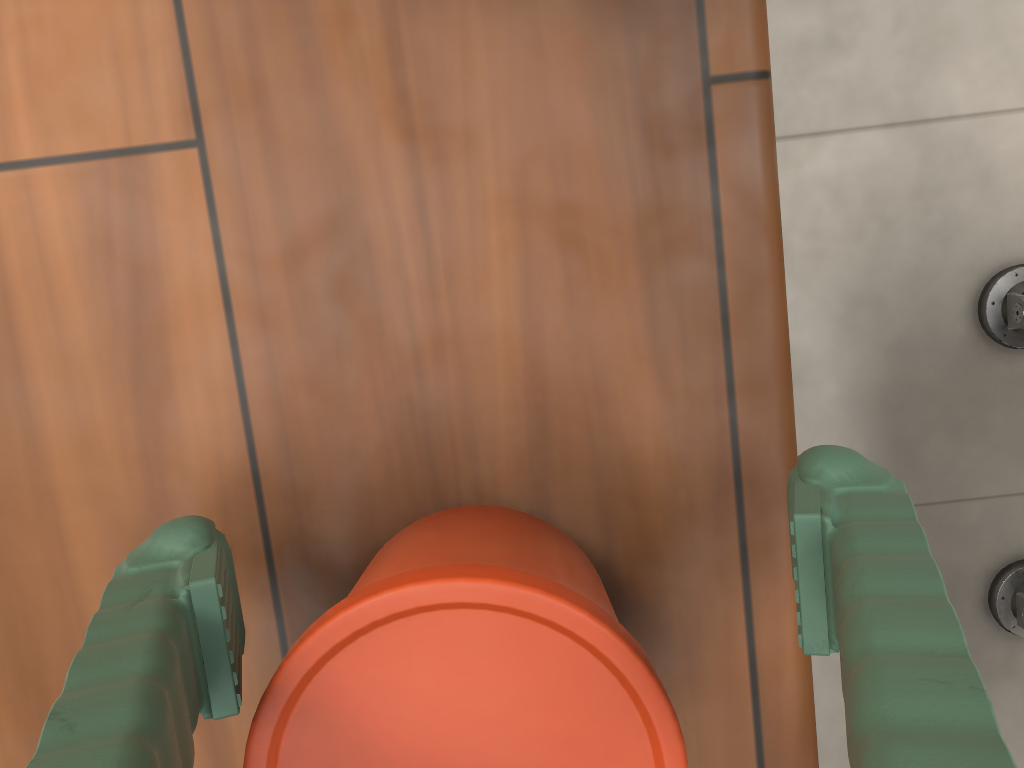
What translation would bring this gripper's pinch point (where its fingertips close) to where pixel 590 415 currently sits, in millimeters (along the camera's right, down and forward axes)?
(23, -35, 23)

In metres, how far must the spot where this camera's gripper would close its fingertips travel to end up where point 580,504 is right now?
0.035

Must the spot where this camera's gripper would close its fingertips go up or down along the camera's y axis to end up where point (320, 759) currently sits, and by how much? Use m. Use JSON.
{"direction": "down", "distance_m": 0.035}

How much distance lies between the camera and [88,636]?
0.171m

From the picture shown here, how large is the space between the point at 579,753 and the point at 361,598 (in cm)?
5.6

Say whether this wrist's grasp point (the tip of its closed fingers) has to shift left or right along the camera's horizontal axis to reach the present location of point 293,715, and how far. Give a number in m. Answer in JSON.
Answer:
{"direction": "left", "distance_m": 0.046}

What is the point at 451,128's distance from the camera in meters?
0.241

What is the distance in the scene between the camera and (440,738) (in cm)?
18.4

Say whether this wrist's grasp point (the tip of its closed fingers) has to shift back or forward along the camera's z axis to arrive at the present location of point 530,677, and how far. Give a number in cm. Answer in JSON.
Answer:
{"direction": "back", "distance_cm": 4.8}

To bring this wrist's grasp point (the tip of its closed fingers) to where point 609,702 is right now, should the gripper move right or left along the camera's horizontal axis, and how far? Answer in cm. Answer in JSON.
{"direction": "right", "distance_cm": 2.0}

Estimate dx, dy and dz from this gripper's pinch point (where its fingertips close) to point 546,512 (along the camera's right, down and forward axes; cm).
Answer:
(1.0, -0.7, 2.8)

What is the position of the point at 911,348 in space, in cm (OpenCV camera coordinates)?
(47.1, -4.2, 103.1)

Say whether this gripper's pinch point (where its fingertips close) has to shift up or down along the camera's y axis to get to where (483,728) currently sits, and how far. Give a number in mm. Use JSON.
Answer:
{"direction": "down", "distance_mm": 28}

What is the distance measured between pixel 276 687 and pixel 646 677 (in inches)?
3.00

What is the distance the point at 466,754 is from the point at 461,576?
3.9 cm

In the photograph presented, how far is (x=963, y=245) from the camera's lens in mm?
1012

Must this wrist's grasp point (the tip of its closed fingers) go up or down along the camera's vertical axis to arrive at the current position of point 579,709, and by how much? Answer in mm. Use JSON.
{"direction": "down", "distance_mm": 23}

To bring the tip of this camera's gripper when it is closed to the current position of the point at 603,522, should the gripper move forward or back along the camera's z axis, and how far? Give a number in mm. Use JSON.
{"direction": "forward", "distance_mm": 28}

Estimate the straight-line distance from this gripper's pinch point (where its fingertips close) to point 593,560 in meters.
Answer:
0.039

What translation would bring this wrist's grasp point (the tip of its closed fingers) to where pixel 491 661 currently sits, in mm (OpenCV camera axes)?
(-4, 13, -49)
